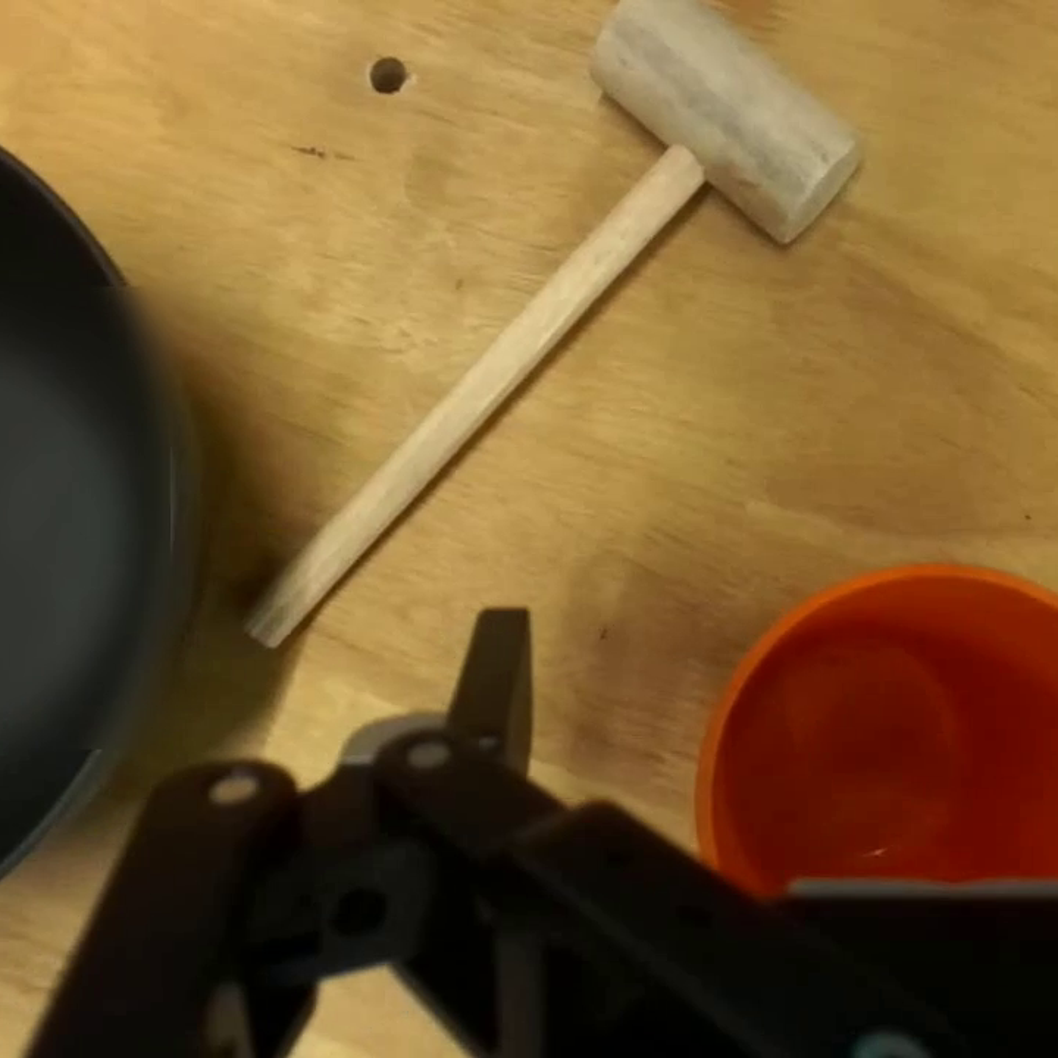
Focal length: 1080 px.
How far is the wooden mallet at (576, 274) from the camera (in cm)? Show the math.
Real size ≈ 17.6 cm
Endpoints: (262, 639), (764, 56)
Size in the image = sqrt((764 - 262)^2 + (639 - 56)^2) = 769 px
Depth = focal length * real size / size in the image = 1080 * 17.6 / 769 = 24.7 cm
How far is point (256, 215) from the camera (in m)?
0.271
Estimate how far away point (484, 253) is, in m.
0.268
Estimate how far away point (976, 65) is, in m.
0.269
